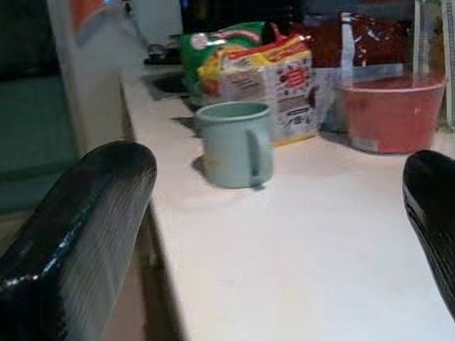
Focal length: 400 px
Looking through the camera, the green packet at column 198, row 46 is about 22.8 in away.
The true width of the mug at column 235, row 129 is 2.8 in.
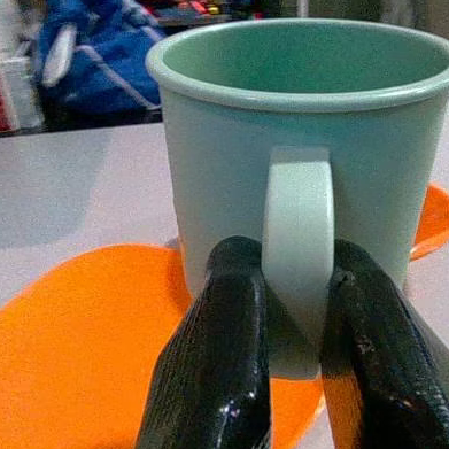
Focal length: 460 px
Looking through the camera, the mug handle at column 297, row 256 is about 3.1 in away.
The true width of the mug handle at column 297, row 256 is 0.5 in.
